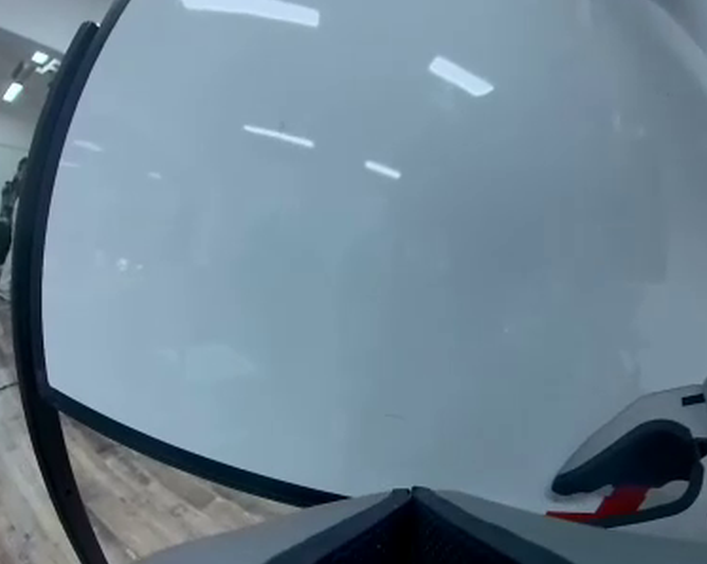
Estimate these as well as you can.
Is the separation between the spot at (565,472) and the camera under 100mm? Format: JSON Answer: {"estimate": false}
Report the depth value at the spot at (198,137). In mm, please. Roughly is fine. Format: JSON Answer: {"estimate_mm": 173}
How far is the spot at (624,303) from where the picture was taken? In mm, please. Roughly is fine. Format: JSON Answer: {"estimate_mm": 145}
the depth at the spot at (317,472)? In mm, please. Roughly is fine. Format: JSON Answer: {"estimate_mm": 174}
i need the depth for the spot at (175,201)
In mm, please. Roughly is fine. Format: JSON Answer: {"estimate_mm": 176}
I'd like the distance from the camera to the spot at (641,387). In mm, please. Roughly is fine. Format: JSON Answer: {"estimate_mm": 144}
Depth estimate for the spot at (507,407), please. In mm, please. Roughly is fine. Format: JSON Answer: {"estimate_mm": 157}
